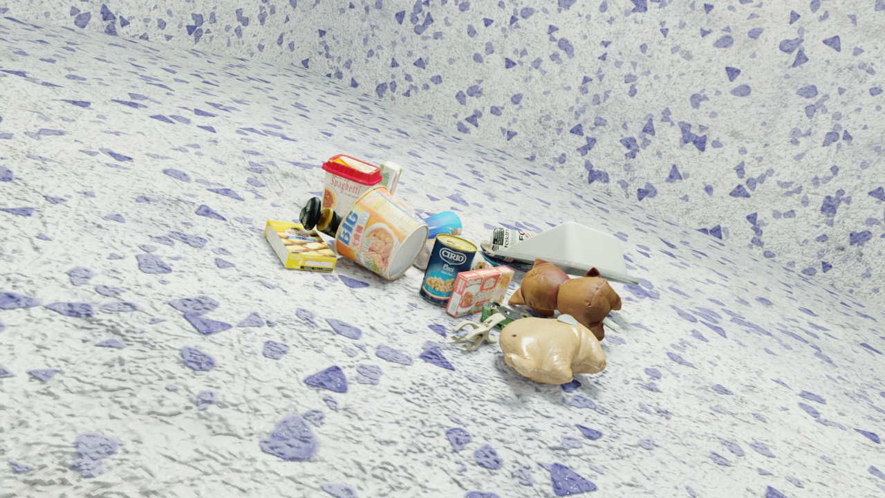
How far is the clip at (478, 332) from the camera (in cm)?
100.2
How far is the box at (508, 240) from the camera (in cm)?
147.7
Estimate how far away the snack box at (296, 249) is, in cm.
110.2
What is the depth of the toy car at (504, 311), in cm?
109.5
